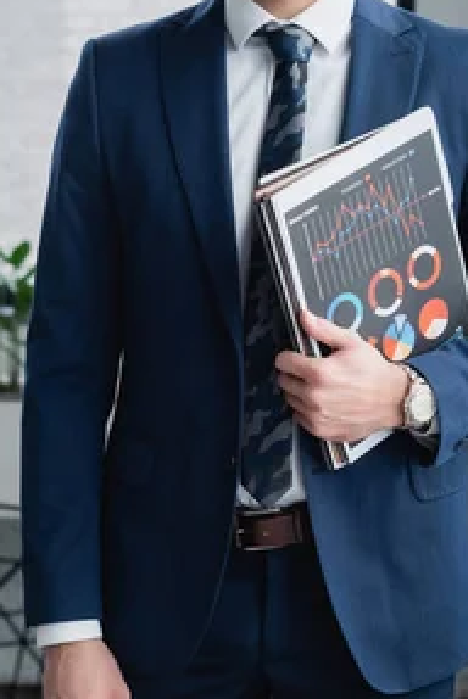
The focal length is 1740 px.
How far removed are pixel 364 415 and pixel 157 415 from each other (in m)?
0.23

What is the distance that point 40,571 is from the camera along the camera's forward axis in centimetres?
166

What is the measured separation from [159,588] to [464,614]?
30cm

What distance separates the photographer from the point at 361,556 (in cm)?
163

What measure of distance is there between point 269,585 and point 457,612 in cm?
20

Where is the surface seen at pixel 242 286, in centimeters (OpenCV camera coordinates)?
(1, -6, 163)

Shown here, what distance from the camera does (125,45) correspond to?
1699 millimetres

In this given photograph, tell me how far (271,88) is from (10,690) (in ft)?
8.53

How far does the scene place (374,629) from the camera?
5.36 feet

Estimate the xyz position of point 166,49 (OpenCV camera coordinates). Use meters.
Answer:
(-0.07, -0.29, 1.68)

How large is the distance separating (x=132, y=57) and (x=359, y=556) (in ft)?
1.72

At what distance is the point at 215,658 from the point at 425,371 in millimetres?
339

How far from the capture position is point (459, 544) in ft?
5.65

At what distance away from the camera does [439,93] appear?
5.44 feet

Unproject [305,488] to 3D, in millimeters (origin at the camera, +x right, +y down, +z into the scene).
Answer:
(66, 127, 1613)

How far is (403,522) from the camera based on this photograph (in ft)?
5.44

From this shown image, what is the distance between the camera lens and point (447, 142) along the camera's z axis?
1.66m

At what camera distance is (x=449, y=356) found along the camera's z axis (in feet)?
5.20
